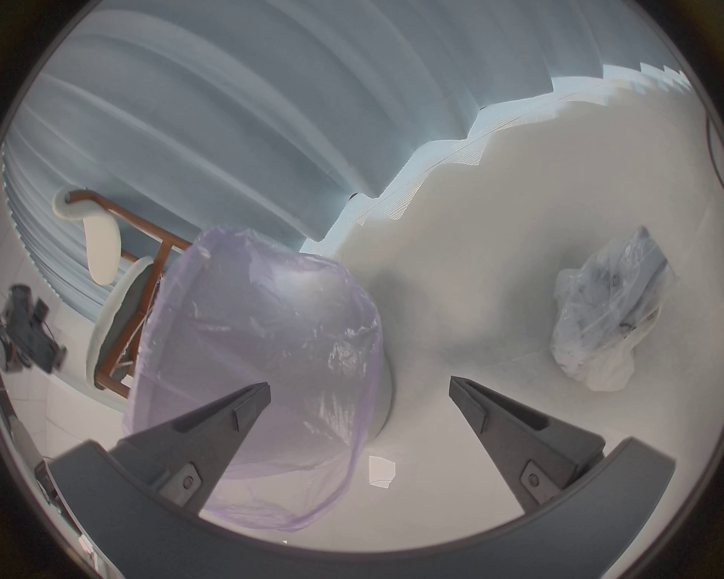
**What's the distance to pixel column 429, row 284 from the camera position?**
26.7 cm.

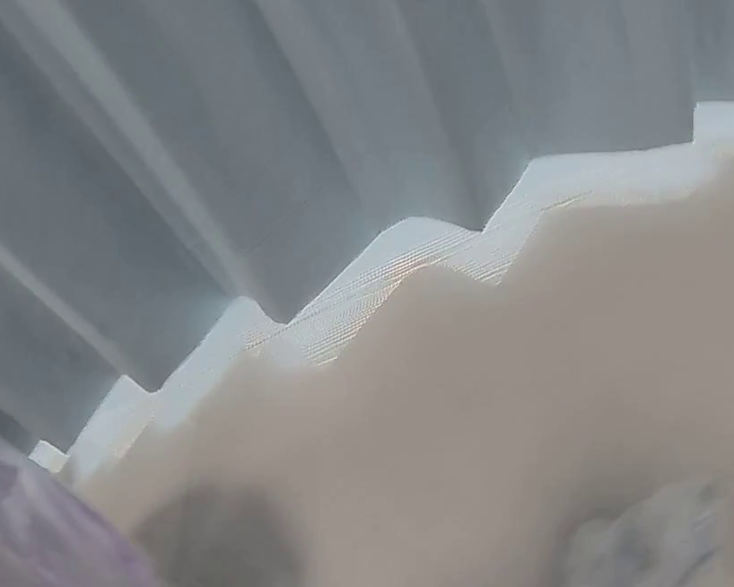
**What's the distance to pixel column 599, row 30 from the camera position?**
39.9 cm.

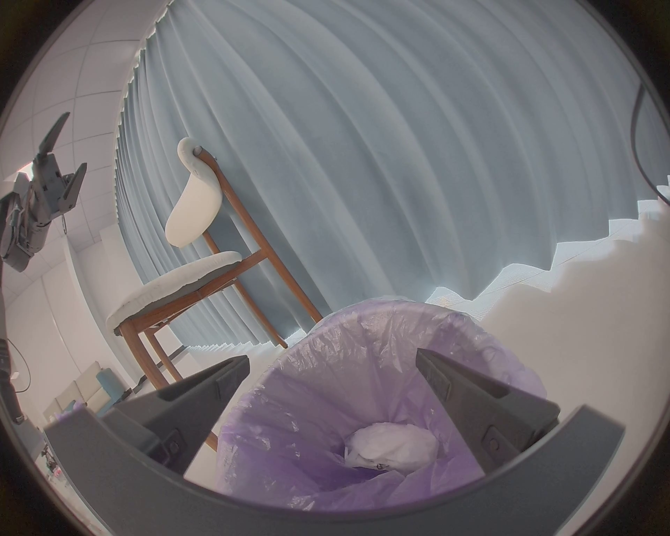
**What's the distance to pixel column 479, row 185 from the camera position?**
34.3 cm.

